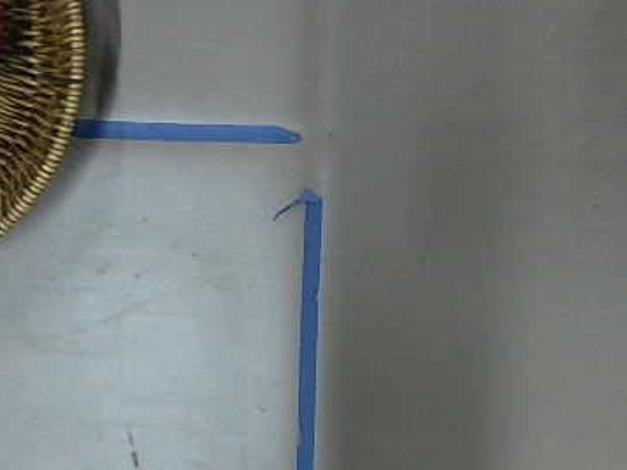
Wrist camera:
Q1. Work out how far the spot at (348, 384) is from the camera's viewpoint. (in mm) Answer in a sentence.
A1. The spot at (348, 384) sits about 470 millimeters away.

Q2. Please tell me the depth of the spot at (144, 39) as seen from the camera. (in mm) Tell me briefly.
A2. Looks like 447 millimeters.

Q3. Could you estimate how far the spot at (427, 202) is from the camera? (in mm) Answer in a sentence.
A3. The camera is 457 millimeters from the spot at (427, 202).

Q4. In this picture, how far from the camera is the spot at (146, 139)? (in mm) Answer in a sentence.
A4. It's roughly 452 millimeters from the lens.

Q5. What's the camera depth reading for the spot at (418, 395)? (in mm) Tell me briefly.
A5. 471 millimeters.

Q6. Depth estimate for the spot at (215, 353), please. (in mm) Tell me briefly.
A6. Maybe 469 millimeters.

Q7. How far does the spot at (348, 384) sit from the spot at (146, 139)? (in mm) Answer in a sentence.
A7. My estimate is 179 millimeters.

